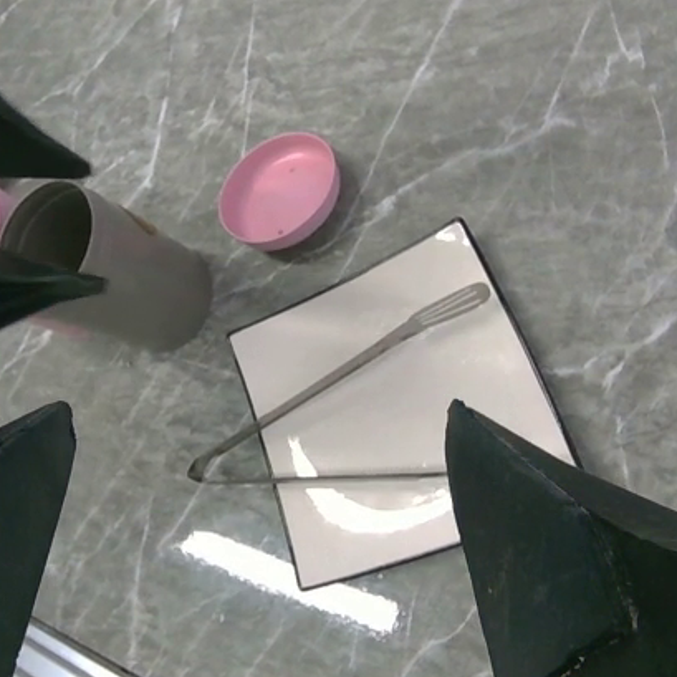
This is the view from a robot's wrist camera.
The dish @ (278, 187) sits 58.5 cm from the camera.
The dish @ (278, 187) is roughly 11.1 cm across.
